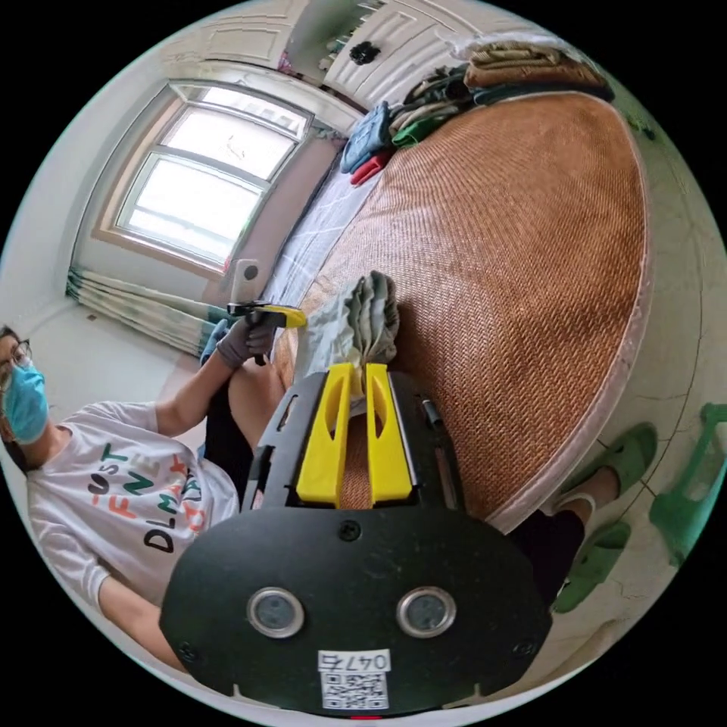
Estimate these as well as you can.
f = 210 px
Q: Say the depth of the spot at pixel (260, 225). Answer in cm. Return JSON.
A: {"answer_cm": 148.4}
Q: At what distance from the camera does the spot at pixel (324, 455) appear, in cm? Return JSON.
A: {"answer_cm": 7.0}
Q: If you measured from the camera, how much farther would the spot at pixel (234, 463) be than the spot at pixel (414, 355), in cm? Return JSON.
A: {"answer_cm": 19.5}
Q: What is the depth value of the spot at pixel (475, 476), in cm? Return JSON.
A: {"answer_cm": 13.3}
Q: What's the depth to the spot at pixel (432, 314), in cm? Return JSON.
A: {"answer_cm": 21.2}
Q: How far is the spot at pixel (414, 438) from where the picture was taken, in cm? Return JSON.
A: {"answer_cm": 7.6}
